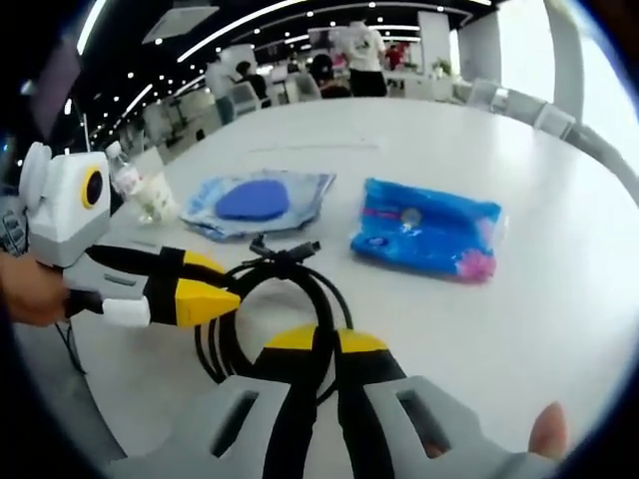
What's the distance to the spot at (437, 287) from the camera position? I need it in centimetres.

14.7 cm, roughly.

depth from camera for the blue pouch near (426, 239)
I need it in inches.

I'd estimate 6.6 in.

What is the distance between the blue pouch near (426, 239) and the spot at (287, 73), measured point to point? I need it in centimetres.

Just about 368.2 cm.

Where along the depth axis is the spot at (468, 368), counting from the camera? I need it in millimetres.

It's roughly 97 mm from the lens.

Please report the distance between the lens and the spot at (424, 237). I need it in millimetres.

I'd say 171 mm.

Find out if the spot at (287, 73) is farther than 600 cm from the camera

Nope.

